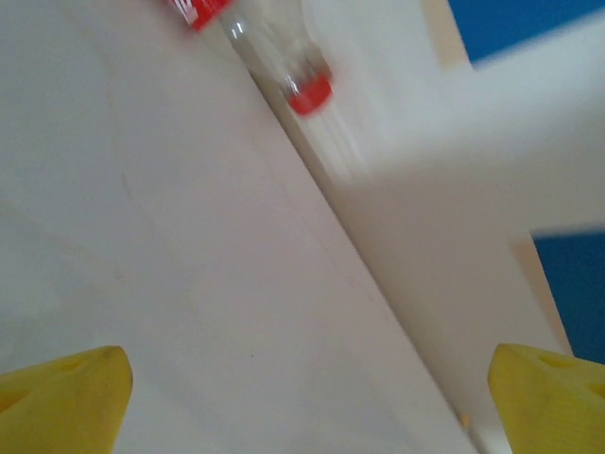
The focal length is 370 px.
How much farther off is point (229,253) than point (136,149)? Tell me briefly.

0.03 metres, approximately.

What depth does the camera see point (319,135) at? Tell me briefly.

About 0.29 metres.

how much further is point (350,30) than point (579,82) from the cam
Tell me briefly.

0.04 metres more distance.

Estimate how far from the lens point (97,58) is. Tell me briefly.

Depth: 0.19 metres.

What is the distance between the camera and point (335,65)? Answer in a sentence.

That's 0.25 metres.

